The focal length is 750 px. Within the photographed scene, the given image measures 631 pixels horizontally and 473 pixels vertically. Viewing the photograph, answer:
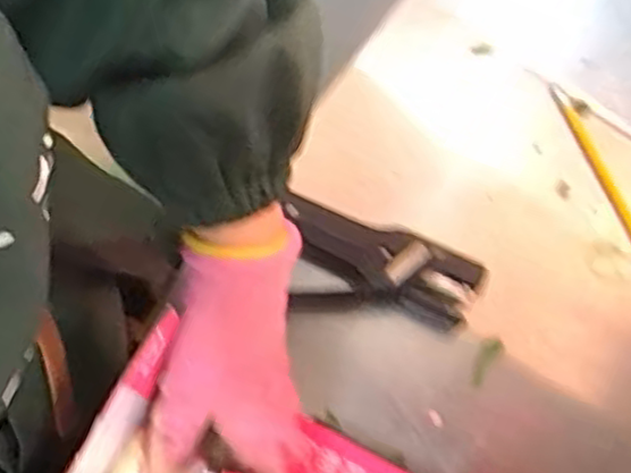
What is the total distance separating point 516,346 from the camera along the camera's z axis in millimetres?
570

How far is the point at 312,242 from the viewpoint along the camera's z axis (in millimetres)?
571

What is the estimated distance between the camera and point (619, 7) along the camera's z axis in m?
0.68

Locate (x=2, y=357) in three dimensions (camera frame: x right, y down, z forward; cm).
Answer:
(-11.6, 4.5, 27.4)

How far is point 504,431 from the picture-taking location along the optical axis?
54.9 cm

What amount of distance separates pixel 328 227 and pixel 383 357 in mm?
106

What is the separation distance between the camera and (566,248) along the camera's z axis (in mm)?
596

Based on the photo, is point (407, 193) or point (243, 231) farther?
point (407, 193)

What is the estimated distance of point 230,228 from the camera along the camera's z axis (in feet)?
1.16

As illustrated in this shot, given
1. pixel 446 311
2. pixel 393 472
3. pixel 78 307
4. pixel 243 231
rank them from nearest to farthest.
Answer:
pixel 243 231 → pixel 78 307 → pixel 393 472 → pixel 446 311

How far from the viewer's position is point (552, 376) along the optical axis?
22.42 inches

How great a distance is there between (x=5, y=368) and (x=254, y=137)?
13.4 centimetres

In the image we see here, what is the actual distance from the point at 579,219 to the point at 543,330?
0.325 feet

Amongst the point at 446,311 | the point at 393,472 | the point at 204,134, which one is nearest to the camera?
the point at 204,134

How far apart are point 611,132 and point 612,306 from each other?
0.15 metres

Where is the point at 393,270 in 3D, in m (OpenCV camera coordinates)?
(0.057, 0.025, 0.558)

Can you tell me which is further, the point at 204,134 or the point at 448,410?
the point at 448,410

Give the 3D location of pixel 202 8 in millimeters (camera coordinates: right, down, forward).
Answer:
(-46, -93, 306)

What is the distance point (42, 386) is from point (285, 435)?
5.33 inches

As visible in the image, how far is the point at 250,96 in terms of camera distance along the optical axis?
315 mm

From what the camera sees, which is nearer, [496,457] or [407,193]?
[496,457]

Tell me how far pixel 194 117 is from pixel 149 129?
0.092 feet

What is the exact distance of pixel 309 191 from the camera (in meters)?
0.58
